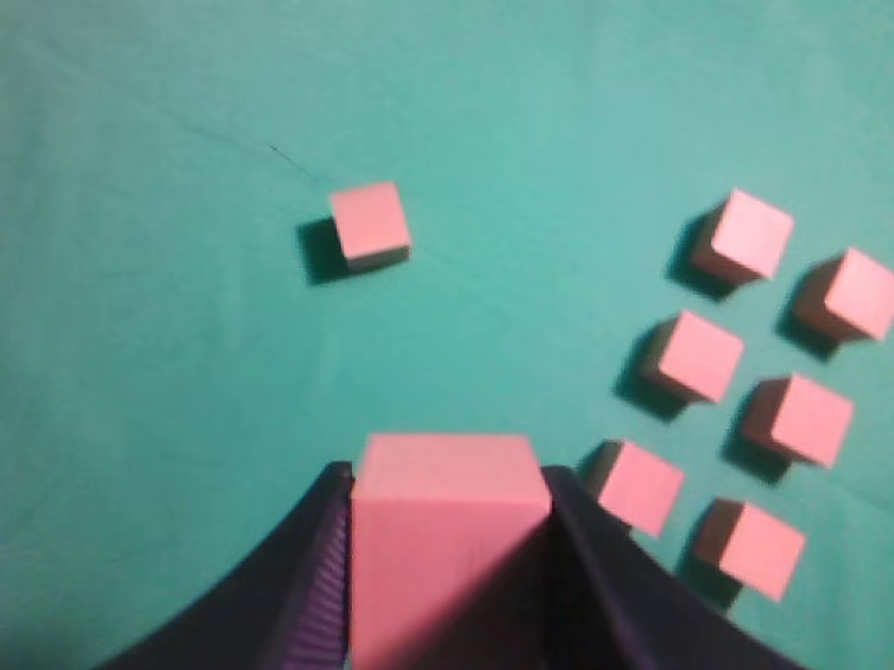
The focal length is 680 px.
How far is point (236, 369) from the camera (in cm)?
31.9
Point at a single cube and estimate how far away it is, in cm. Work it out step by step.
Pixel: (368, 225)
Edges: (361, 187), (381, 267)
Size in pixels = sqrt((381 - 361)^2 + (267 - 187)^2) = 82 px
Actual size: about 3.8 cm
Distance from the camera = focal length * actual size / size in pixels = 680 * 3.8 / 82 = 31.5 cm
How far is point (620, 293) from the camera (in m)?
0.338
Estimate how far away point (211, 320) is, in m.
0.322
